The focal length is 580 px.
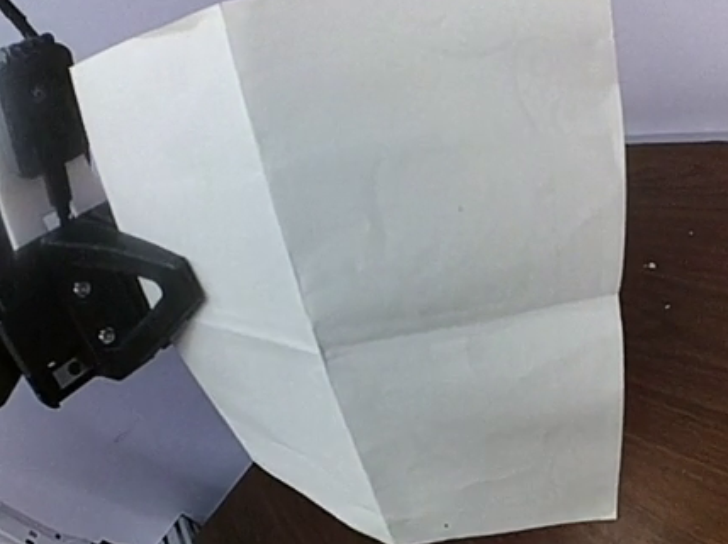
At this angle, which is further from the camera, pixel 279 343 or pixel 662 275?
pixel 662 275

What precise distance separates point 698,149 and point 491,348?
1.664ft

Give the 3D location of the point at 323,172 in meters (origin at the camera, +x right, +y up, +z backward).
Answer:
(-0.009, 0.023, -0.129)

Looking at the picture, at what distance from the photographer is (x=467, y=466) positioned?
0.561 feet

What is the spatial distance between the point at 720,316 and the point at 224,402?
1.178ft

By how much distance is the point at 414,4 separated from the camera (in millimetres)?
110

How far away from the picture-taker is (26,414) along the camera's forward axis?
63.0cm

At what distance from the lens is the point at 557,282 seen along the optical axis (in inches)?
5.46

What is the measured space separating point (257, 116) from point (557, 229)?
74mm

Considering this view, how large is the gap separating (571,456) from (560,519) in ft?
0.110

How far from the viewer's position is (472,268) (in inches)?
5.41

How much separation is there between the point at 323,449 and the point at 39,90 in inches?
6.84

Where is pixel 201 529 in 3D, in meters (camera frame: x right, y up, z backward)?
(-0.216, -0.329, -0.676)

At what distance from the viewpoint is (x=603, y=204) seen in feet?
0.419

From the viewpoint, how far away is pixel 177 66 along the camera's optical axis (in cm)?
13.2

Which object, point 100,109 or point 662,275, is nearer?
point 100,109

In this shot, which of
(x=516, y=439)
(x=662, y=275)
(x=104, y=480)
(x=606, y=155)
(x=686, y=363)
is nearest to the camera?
(x=606, y=155)

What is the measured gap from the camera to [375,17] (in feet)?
0.367

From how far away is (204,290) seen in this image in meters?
0.178

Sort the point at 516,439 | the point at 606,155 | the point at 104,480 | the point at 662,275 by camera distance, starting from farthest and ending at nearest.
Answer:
the point at 104,480, the point at 662,275, the point at 516,439, the point at 606,155

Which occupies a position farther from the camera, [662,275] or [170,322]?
[662,275]

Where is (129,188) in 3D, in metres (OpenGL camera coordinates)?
(-0.076, 0.027, -0.177)

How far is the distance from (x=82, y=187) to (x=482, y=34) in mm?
189
